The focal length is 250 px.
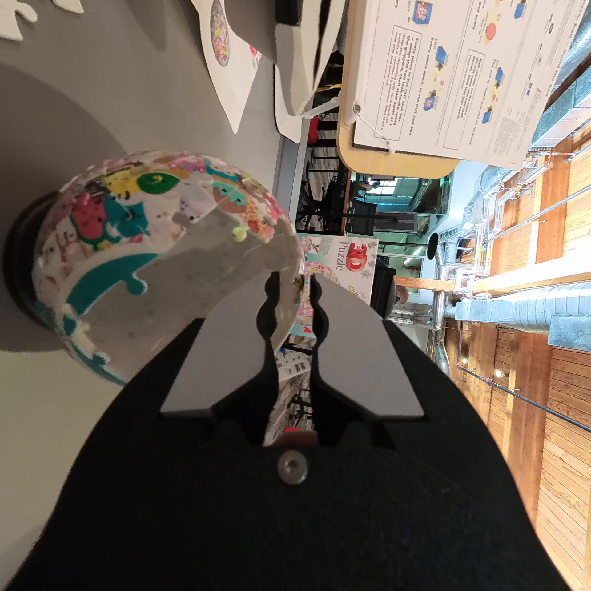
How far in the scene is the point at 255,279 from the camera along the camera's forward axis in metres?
0.11

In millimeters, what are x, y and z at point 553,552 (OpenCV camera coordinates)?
(2998, 2984, 2880)

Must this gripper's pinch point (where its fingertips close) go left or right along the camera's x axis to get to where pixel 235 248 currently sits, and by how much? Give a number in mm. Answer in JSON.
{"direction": "left", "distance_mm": 23}

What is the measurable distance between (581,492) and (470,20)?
4.42 m

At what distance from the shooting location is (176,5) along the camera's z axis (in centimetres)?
19.1

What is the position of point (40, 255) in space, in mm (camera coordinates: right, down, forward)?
(-92, -14, 89)

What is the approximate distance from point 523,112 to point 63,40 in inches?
26.32

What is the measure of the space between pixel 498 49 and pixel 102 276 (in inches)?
24.05

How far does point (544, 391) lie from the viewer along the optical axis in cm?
323.6

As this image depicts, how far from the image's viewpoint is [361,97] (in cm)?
33.9

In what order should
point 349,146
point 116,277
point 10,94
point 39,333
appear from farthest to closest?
point 349,146
point 39,333
point 10,94
point 116,277

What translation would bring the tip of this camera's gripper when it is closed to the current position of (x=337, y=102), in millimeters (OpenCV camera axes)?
(65, -286, 238)

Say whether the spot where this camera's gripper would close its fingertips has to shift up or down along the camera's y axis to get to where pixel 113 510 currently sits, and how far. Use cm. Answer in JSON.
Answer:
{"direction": "down", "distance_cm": 4.8}

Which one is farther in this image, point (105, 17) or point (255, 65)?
point (255, 65)

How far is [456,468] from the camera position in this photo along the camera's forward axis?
0.173 feet

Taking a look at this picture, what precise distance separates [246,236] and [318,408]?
0.222 feet

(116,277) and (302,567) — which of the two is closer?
(302,567)

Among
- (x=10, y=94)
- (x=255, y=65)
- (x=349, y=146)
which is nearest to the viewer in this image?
(x=10, y=94)

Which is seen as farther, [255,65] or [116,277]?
[255,65]

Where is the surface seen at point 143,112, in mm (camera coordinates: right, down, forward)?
(-108, -130, 176)

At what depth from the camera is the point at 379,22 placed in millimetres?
322

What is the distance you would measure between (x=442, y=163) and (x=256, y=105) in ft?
1.06

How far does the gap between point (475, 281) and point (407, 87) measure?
508.1 cm

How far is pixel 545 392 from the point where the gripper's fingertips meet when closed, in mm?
4667

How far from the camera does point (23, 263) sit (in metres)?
0.12

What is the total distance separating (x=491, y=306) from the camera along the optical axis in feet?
10.61

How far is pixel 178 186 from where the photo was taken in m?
0.09
